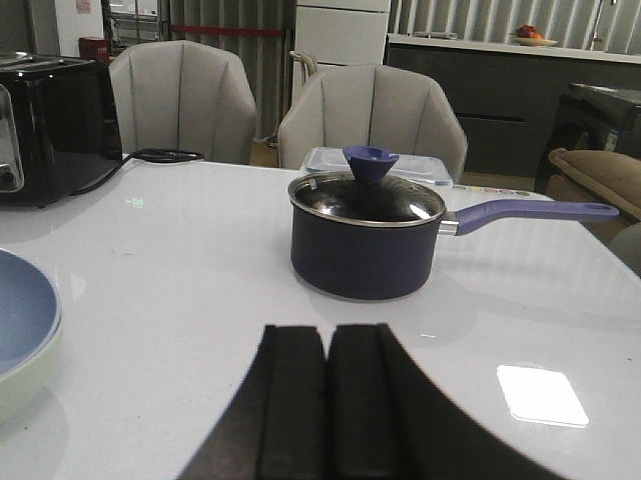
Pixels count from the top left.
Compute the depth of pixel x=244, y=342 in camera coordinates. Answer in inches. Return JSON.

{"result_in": 16.9}

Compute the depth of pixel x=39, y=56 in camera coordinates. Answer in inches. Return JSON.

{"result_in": 30.1}

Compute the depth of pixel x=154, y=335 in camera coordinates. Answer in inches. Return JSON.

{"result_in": 16.9}

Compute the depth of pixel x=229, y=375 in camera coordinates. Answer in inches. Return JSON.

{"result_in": 15.3}

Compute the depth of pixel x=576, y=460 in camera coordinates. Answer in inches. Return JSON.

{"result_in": 13.4}

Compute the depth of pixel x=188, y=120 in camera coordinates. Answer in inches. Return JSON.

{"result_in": 60.7}

